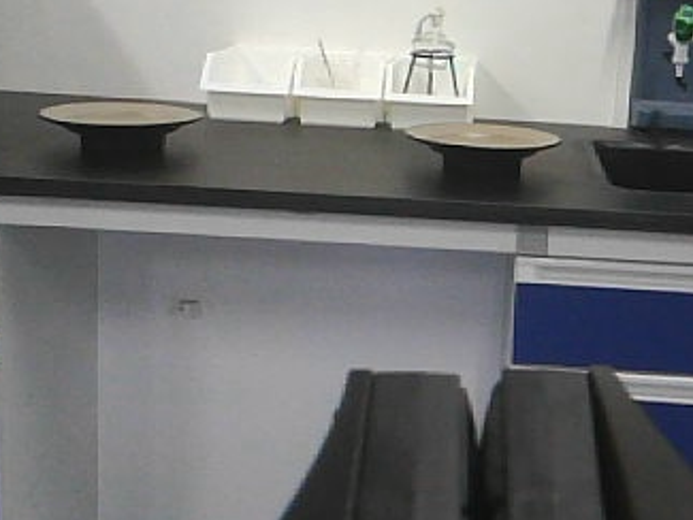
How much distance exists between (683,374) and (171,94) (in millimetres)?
1157

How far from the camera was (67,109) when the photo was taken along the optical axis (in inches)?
62.82

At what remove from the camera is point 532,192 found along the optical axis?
133.6 centimetres

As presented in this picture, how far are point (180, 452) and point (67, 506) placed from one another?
188mm

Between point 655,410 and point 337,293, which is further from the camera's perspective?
point 337,293

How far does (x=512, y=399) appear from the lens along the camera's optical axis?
0.103m

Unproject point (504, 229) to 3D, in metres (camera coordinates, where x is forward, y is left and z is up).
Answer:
(1.286, -0.193, 0.036)

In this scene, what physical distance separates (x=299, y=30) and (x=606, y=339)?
955 mm

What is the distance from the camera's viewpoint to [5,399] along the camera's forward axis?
1489 mm

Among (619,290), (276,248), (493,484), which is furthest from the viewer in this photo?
(276,248)

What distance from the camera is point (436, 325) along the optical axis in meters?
1.720

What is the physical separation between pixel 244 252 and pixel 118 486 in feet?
1.511

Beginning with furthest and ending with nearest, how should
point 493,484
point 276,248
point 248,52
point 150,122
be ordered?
point 248,52 → point 276,248 → point 150,122 → point 493,484

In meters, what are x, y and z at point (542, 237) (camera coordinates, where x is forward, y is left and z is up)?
(1.287, -0.241, 0.026)

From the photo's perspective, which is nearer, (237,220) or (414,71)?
(237,220)

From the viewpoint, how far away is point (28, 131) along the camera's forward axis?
1.651 metres

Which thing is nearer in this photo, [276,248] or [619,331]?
[619,331]

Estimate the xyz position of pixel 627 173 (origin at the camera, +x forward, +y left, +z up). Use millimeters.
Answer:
(1736, -472, 143)

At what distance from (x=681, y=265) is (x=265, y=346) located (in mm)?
742

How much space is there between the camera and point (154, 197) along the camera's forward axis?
132.5cm

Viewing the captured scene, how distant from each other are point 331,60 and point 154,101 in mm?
351

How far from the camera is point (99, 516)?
1888mm

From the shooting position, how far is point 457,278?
5.564 feet
